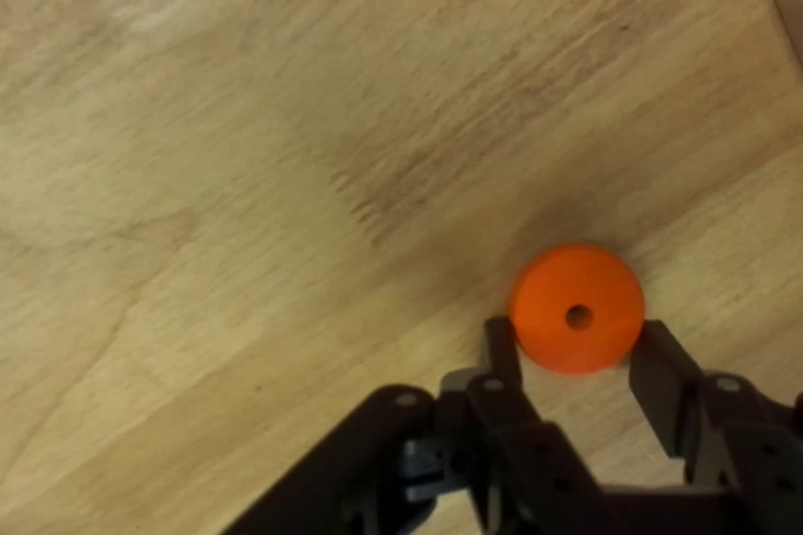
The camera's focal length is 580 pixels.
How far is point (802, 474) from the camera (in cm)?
9.1
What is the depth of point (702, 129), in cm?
16.3
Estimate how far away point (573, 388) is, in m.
0.176
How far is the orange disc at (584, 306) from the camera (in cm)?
15.4
